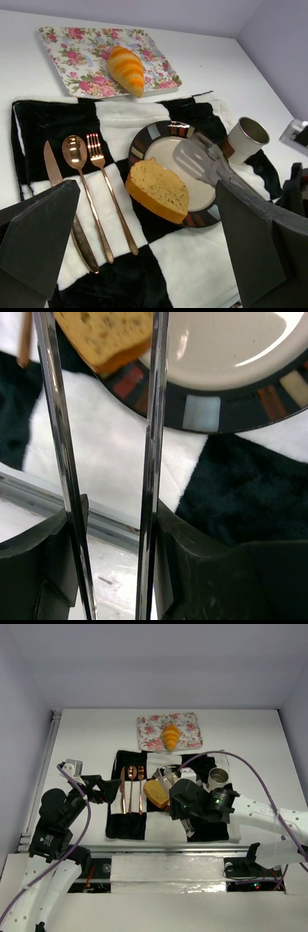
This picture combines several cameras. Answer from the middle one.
distance, fingertips to the pale-yellow bread slice at pixel x=105, y=334 (mm) ... 112
the dark-rimmed plate at pixel x=201, y=413 lateral offset (mm; positive means right) ... 65
distance from camera to the dark-rimmed plate at pixel x=201, y=413 (mm) ... 197
